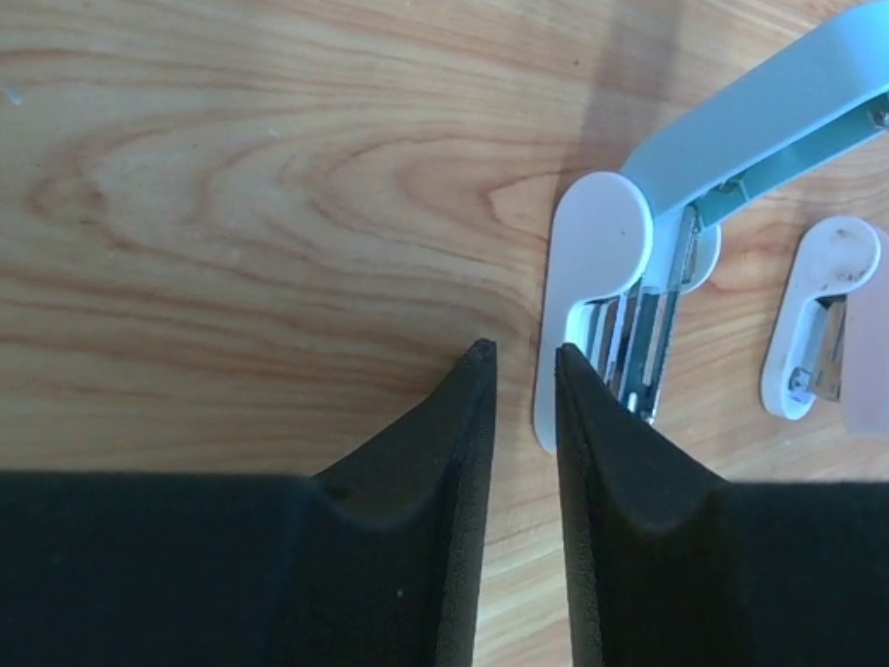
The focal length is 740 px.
(1) how far is the small stapler at (857, 76) in front of gripper along the direction its pointing
Solution: 14 mm
(2) The small stapler at (857, 76), left of the hand or right of it?
Solution: right
